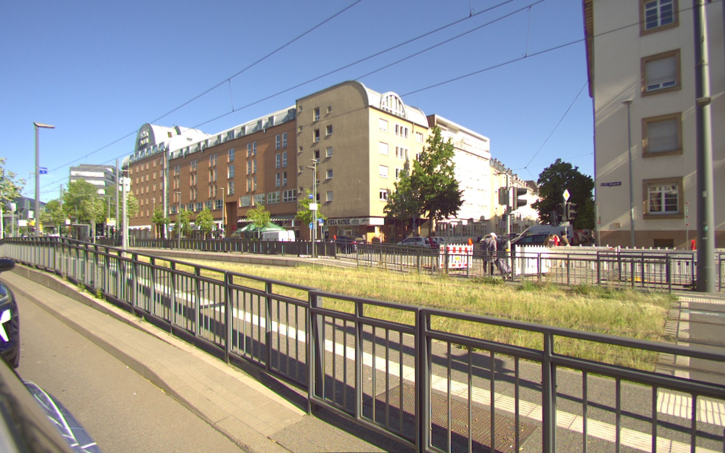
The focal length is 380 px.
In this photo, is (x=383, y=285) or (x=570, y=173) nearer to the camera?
(x=383, y=285)

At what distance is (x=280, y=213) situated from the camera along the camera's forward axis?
54.9m

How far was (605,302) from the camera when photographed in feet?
25.9

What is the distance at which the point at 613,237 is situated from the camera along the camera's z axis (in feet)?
67.4

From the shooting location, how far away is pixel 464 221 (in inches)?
2505

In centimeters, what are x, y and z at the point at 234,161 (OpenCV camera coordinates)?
(-2069, -1042, 6362)

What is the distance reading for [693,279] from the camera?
11.4 meters

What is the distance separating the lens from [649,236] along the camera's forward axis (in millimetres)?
19524

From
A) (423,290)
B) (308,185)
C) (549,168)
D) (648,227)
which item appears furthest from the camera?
(549,168)

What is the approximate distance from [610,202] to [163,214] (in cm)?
7049

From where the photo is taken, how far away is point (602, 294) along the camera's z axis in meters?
9.01

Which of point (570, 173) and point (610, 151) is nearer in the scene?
point (610, 151)

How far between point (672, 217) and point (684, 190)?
1368mm

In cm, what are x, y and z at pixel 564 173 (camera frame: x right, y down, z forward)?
(2938, -713, 5322)

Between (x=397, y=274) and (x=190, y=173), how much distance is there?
71732 millimetres

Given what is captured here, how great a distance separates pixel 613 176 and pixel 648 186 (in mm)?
1655

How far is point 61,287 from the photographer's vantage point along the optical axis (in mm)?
8434

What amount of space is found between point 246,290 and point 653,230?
20.6 m

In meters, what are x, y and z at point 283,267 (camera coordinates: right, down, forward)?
(-3.40, 1.93, 17.48)

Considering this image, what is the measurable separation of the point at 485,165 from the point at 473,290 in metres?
64.8

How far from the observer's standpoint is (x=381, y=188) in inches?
1753

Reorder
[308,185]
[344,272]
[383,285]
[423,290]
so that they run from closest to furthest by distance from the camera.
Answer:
1. [423,290]
2. [383,285]
3. [344,272]
4. [308,185]

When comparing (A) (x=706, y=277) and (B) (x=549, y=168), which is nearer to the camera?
(A) (x=706, y=277)
